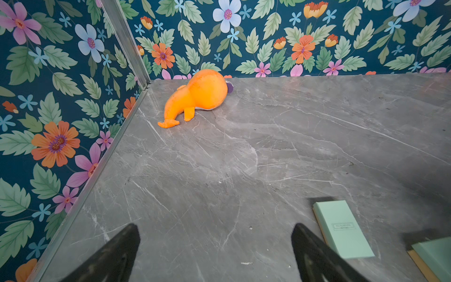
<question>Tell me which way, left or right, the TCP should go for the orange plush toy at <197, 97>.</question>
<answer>Left</answer>
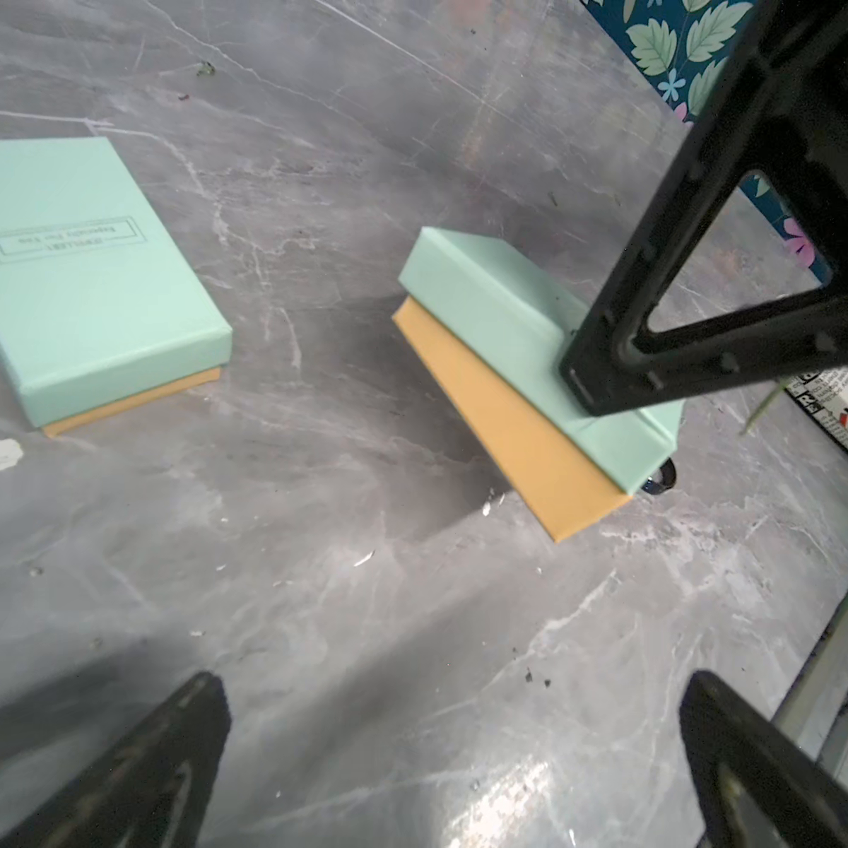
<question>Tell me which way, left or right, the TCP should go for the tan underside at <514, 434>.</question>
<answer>Right</answer>
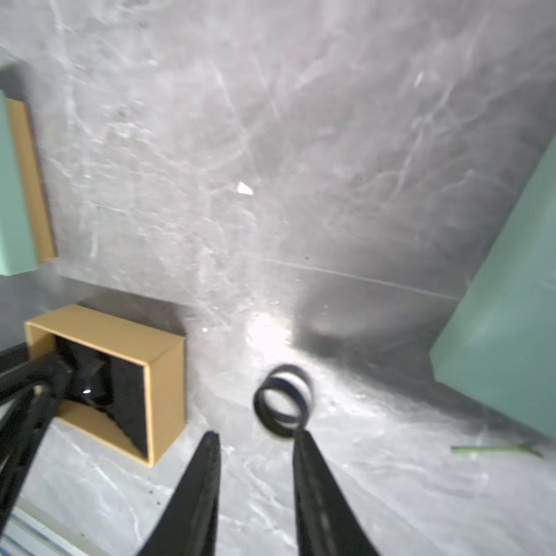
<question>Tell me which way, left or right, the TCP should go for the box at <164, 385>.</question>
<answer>Left</answer>
